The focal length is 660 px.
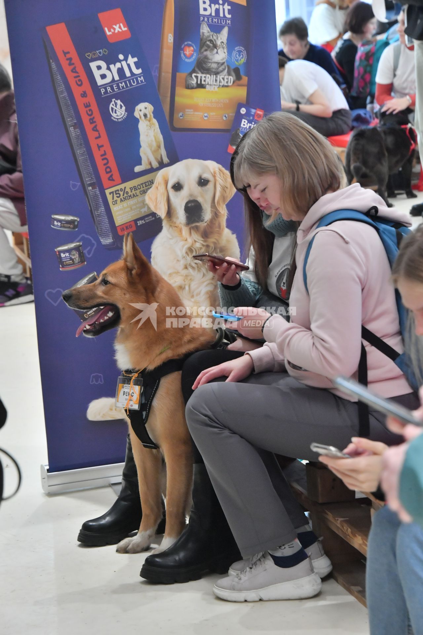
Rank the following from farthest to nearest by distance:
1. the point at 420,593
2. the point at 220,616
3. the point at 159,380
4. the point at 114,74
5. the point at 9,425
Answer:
the point at 9,425 > the point at 114,74 > the point at 159,380 > the point at 220,616 > the point at 420,593

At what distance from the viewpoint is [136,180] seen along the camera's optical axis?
8.27ft

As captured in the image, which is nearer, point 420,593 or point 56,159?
point 420,593

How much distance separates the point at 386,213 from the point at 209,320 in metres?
1.08

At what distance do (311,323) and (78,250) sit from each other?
1181 mm

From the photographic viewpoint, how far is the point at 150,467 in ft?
7.00

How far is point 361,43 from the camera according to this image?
21.6 ft

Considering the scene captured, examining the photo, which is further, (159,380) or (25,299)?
(25,299)

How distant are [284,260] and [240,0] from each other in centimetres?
110

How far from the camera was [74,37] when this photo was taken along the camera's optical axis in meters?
2.36

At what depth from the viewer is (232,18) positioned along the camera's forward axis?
257cm

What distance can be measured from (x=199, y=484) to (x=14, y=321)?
13.3 feet

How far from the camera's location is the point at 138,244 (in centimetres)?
257

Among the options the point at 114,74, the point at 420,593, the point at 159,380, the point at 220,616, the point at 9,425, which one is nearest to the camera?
the point at 420,593

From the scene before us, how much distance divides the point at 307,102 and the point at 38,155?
3706 millimetres

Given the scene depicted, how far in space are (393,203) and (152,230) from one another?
13.1ft

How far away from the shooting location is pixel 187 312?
7.66 ft

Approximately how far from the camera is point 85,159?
2443 mm

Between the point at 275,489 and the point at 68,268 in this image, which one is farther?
the point at 68,268

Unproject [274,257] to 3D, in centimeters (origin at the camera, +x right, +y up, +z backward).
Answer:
(21, 20, -227)

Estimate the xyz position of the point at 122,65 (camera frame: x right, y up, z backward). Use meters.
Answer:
(-0.33, 0.93, -2.44)

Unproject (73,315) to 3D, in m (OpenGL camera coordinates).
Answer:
(-0.52, 0.01, -2.51)

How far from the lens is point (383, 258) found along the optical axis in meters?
1.60
